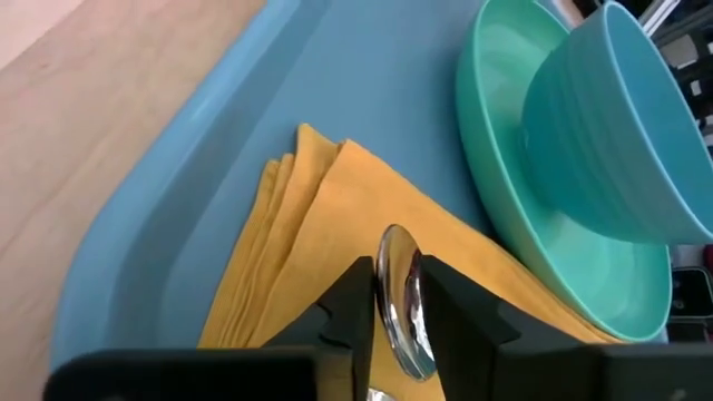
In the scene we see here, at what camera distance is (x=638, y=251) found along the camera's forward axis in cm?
30.3

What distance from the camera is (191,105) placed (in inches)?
4.34

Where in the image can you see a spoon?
(402, 301)

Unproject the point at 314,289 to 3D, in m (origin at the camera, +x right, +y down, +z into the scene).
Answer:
(-0.014, 0.027, 0.114)

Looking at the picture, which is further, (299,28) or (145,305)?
(299,28)

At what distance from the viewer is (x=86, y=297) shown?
0.08 m

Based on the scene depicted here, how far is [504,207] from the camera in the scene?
177 millimetres

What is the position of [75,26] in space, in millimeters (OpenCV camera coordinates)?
(-90, -57, 114)

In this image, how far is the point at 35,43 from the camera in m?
0.11

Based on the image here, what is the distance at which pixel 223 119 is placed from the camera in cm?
11.4

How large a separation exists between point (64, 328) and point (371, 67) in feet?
0.56

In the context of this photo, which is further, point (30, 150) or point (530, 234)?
point (530, 234)

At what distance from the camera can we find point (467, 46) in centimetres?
20.4

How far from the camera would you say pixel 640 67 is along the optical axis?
0.836ft

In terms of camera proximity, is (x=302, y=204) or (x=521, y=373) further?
(x=302, y=204)

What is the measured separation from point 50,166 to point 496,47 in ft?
0.88

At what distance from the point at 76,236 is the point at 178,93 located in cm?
5.8

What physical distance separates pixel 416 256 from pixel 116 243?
7.9cm
